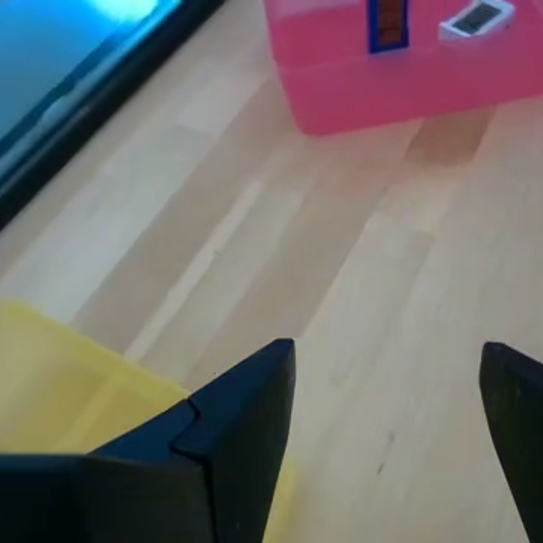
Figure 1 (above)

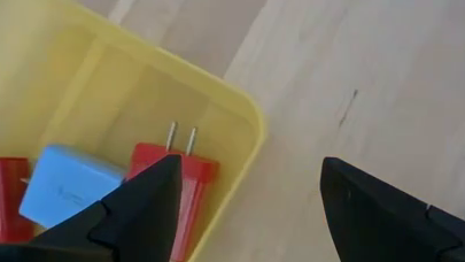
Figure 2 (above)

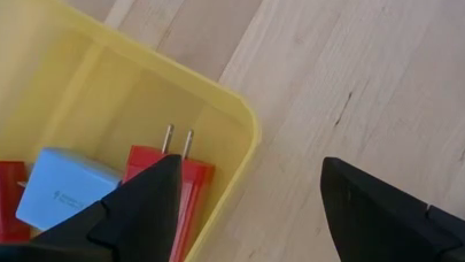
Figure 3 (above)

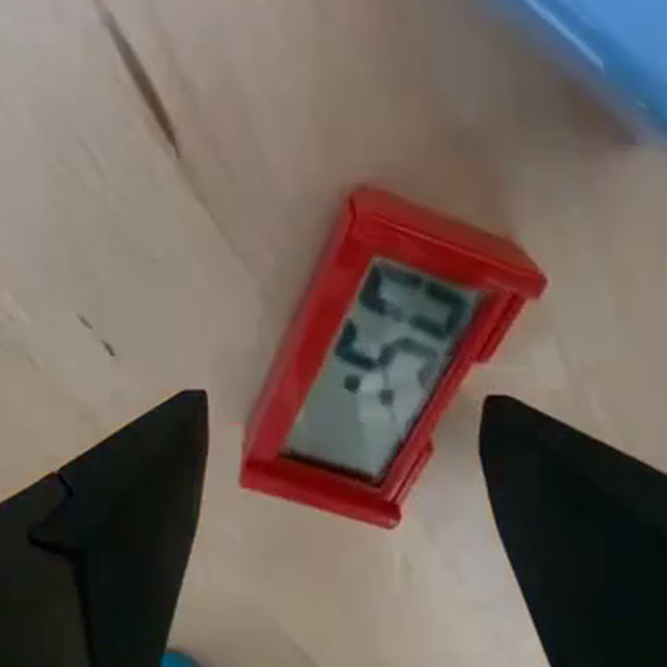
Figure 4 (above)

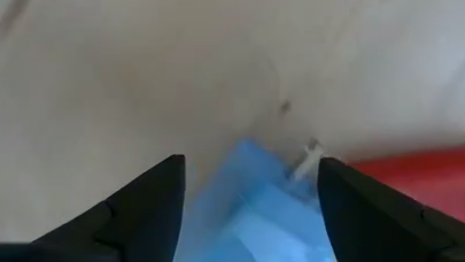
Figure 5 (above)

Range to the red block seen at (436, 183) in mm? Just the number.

132

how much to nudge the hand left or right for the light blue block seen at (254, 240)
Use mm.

right 3

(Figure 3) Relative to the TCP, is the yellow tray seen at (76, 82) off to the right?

No.

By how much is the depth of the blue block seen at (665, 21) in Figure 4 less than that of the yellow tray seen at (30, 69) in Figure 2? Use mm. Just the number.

176

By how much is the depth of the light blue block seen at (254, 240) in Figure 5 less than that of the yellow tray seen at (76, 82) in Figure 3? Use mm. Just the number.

132

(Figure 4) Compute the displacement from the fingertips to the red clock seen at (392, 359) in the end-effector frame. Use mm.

right 11, up 3, forward 18

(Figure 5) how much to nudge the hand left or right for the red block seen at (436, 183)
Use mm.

right 69

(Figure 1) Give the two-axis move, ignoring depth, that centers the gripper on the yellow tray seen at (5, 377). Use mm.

left 199, down 91

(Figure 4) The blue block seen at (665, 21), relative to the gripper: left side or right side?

right

